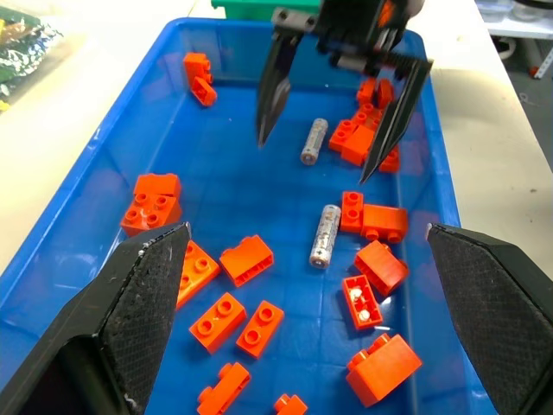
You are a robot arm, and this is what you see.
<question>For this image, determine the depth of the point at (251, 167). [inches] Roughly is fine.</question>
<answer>11 in</answer>
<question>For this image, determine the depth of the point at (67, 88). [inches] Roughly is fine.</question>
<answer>15 in</answer>
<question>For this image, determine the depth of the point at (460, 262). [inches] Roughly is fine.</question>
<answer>3 in</answer>
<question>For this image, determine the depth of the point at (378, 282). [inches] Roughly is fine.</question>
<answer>8 in</answer>
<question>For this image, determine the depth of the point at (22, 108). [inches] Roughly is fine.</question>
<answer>14 in</answer>
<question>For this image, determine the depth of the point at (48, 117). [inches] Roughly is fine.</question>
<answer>14 in</answer>
